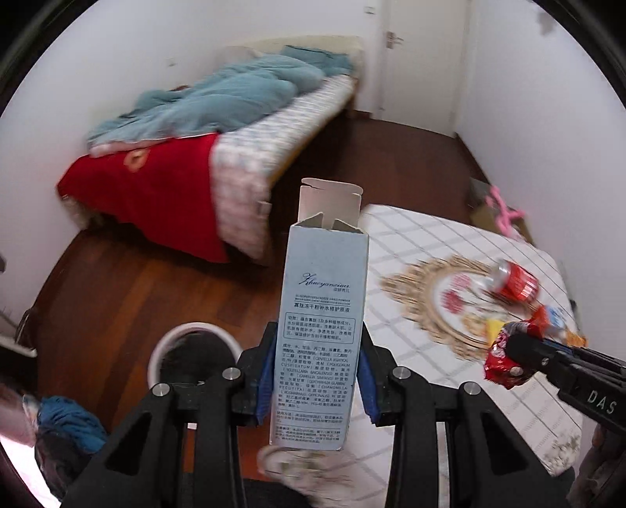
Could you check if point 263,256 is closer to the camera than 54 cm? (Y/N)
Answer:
N
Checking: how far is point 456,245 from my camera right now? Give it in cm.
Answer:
43.3
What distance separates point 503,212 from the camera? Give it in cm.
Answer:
91.3
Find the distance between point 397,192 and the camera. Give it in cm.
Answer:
126.6
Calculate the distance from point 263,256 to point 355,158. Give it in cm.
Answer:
105.0
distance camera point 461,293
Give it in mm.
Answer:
365
